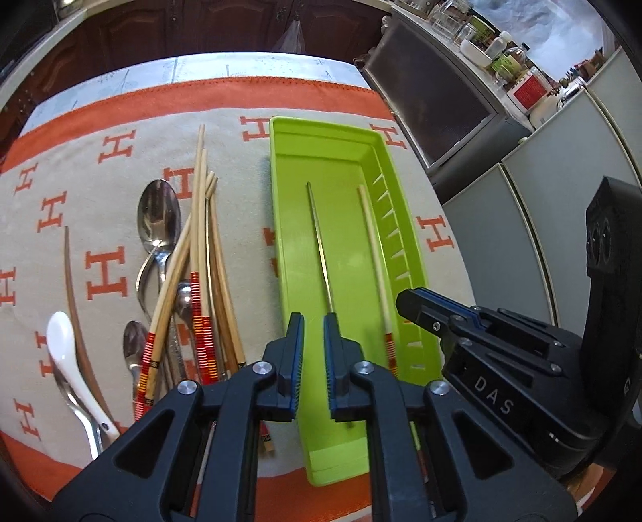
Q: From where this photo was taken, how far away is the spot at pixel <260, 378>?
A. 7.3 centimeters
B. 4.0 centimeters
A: A. 7.3 centimeters
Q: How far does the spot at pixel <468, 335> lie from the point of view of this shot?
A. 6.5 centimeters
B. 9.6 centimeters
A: B. 9.6 centimeters
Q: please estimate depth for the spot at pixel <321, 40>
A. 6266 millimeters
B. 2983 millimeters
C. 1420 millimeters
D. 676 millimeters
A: D. 676 millimeters
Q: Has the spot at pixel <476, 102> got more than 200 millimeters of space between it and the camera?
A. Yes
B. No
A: A. Yes
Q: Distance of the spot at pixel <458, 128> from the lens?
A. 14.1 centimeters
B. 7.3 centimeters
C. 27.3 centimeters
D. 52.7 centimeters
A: D. 52.7 centimeters
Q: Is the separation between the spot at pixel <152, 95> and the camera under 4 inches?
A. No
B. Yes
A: A. No
